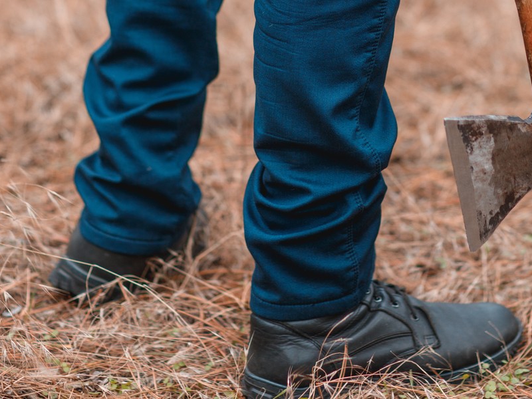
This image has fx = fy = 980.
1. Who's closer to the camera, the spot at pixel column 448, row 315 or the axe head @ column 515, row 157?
The axe head @ column 515, row 157.
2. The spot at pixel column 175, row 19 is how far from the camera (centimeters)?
116 centimetres.
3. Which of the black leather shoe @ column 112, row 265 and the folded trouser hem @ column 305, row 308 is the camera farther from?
The black leather shoe.
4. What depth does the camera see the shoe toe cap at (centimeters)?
114 centimetres.
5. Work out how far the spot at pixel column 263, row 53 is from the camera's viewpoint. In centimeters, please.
97 centimetres.
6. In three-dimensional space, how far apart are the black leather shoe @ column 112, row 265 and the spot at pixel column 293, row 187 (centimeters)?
33 centimetres.
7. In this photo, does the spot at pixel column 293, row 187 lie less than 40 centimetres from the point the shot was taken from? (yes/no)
No.
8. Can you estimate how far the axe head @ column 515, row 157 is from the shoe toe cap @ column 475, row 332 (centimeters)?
25 centimetres.
